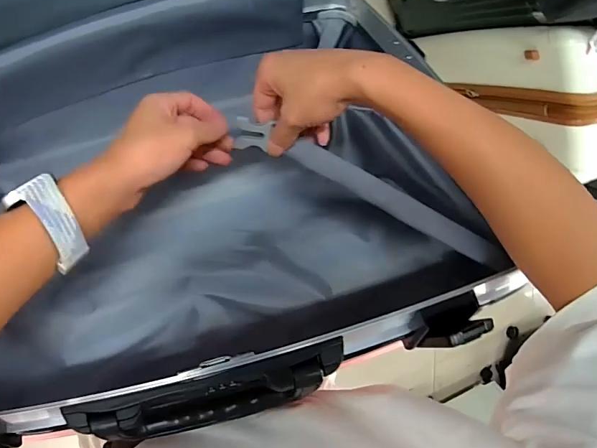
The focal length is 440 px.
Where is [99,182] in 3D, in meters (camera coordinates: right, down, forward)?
(-0.126, -0.028, 0.263)

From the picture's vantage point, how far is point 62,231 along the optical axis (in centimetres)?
24.5

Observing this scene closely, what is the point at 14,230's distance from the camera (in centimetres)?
22.0

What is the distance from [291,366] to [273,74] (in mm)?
218

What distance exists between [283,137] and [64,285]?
285 mm

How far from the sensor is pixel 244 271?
45.2 centimetres

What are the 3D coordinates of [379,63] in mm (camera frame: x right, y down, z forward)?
(60, -107, 287)

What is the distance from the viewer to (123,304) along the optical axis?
424 mm

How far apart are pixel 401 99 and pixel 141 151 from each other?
7.08 inches

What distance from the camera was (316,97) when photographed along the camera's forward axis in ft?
1.038

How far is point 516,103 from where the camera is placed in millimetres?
879

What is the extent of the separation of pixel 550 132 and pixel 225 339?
0.779 m

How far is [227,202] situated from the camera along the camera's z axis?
1.618 feet

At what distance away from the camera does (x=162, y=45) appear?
50.9 cm

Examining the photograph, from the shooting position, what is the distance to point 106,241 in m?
0.469

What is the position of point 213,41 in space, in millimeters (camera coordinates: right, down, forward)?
(-101, -241, 542)
